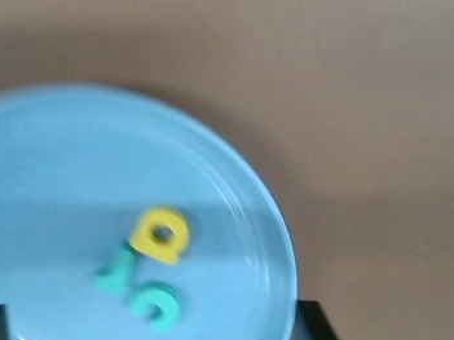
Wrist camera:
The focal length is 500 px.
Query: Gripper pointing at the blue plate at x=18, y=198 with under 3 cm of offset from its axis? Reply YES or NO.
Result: NO.
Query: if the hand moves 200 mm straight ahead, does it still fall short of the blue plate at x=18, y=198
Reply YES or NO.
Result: NO.
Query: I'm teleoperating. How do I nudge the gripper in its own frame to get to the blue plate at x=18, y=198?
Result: 6.9 cm to the left, 2.1 cm up, 7.7 cm forward.
